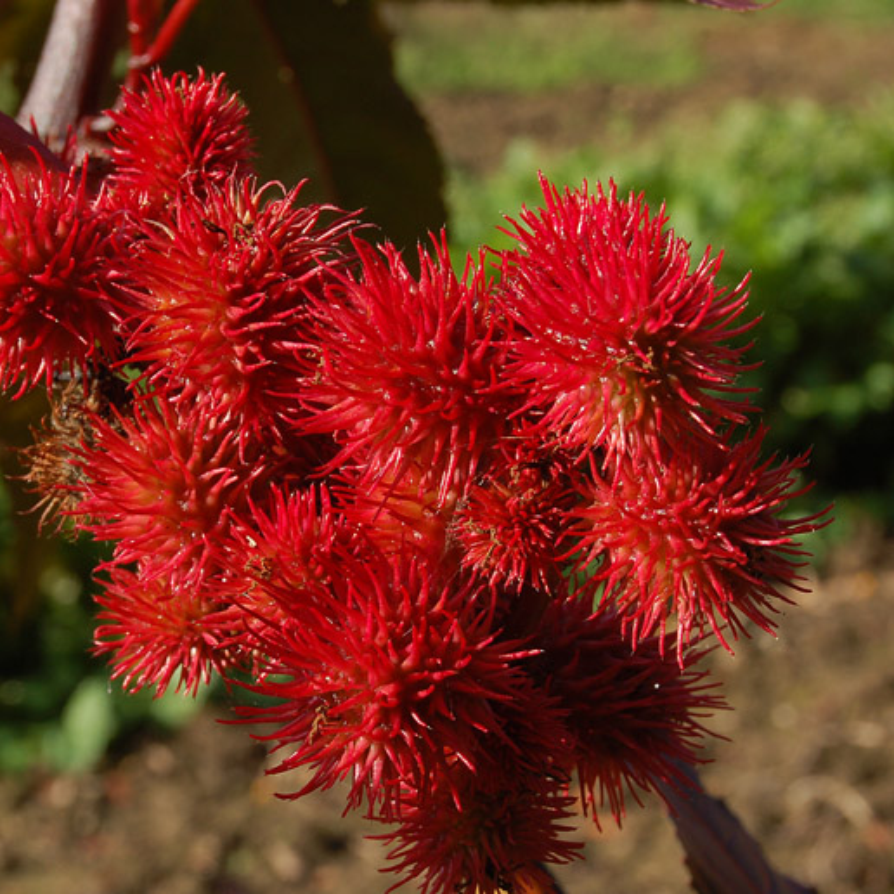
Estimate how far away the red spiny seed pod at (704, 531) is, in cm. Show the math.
Edge pixels: (596, 575), (831, 518)
Actual span ~ 2.6 cm
Span in pixels = sqrt((831 - 596)**2 + (575 - 518)**2) = 242 px
Focal length ~ 2590 px
Distance = focal length * actual span / span in pixels = 2590 * 2.6 / 242 = 27.8 cm
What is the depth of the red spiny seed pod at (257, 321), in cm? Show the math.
Edge pixels: (299, 183), (222, 416)
Actual span ~ 2.6 cm
Span in pixels = sqrt((299 - 222)**2 + (416 - 183)**2) = 245 px
Distance = focal length * actual span / span in pixels = 2590 * 2.6 / 245 = 27.5 cm
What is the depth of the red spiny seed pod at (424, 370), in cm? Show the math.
Edge pixels: (439, 238), (440, 501)
Actual span ~ 2.8 cm
Span in pixels = sqrt((440 - 439)**2 + (501 - 238)**2) = 263 px
Distance = focal length * actual span / span in pixels = 2590 * 2.8 / 263 = 27.6 cm
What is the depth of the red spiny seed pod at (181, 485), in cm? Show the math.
Edge pixels: (81, 466), (265, 466)
Actual span ~ 2.0 cm
Span in pixels = 265 - 81 = 184 px
Distance = focal length * actual span / span in pixels = 2590 * 2.0 / 184 = 28.2 cm
